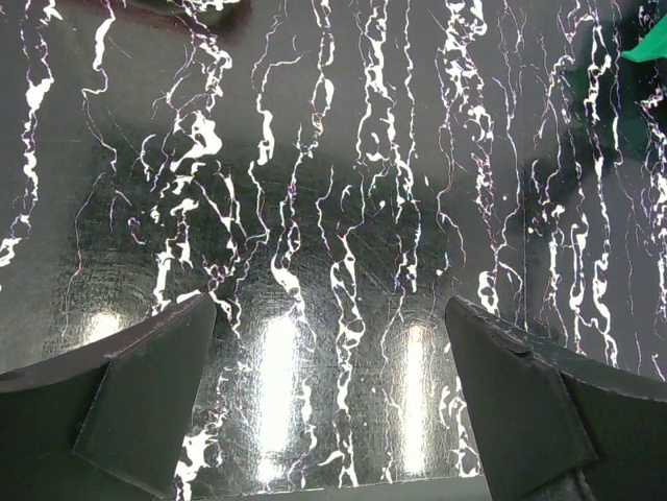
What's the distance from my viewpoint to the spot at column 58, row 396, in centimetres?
Estimated at 6.4cm.
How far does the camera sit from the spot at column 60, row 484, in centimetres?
It's roughly 6.9cm from the lens.
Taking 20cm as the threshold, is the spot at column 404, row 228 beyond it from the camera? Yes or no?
yes
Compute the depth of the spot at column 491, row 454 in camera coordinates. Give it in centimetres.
Estimated at 11.0cm.
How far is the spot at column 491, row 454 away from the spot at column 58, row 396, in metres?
It's about 0.103m.
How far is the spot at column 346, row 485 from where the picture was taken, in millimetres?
Roughly 348mm from the viewpoint.
